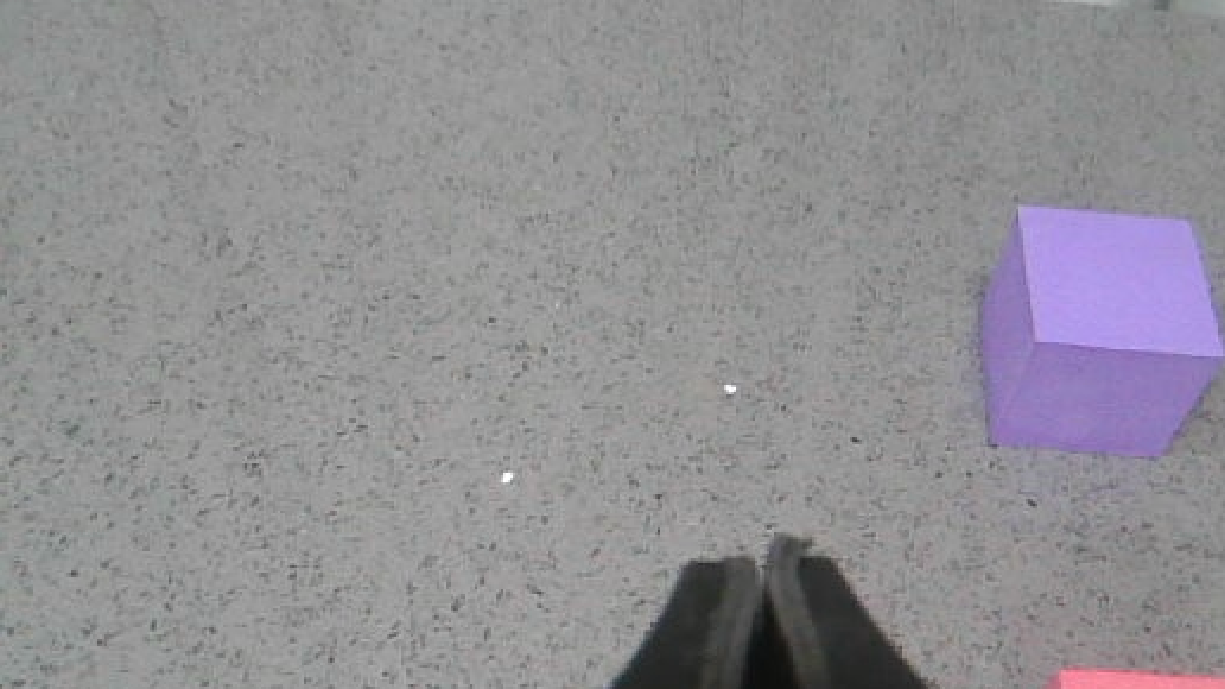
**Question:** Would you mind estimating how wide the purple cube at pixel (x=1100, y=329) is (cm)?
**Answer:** Approximately 8.3 centimetres

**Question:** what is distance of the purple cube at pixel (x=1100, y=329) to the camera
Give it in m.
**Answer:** Approximately 0.374 metres

